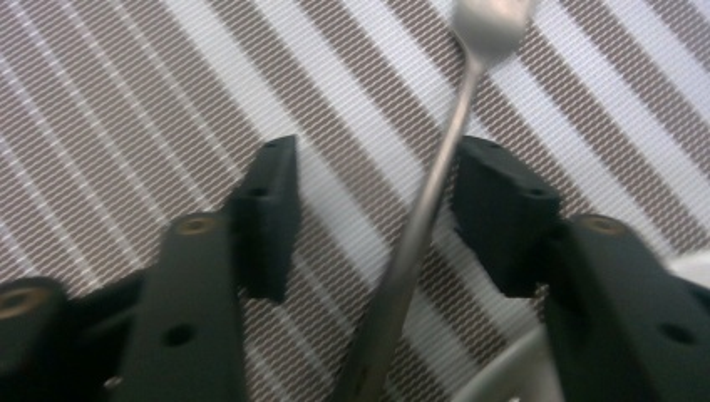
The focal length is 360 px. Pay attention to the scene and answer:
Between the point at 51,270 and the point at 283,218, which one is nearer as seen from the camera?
the point at 283,218

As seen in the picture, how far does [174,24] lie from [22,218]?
2.85 inches

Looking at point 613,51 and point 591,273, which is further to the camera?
point 613,51

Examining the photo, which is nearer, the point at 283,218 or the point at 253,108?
the point at 283,218

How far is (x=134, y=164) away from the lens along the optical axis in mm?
107

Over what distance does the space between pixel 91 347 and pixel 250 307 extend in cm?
4.4

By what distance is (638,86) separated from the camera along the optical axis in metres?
0.112

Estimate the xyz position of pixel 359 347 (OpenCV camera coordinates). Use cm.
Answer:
(0.1, 3.8, 9.4)

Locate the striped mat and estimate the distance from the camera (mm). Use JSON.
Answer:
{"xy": [126, 108], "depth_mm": 108}

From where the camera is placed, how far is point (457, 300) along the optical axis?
105 mm

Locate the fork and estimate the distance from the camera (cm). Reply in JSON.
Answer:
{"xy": [436, 201], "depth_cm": 10.5}

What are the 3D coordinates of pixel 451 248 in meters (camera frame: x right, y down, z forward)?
(0.028, 0.014, 0.106)

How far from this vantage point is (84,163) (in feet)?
0.349

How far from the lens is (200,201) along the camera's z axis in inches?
4.18

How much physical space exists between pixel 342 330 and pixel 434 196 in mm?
46

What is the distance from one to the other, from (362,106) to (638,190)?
0.087 meters

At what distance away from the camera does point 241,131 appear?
0.109 meters

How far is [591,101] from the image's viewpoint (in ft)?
0.365

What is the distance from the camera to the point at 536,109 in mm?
111
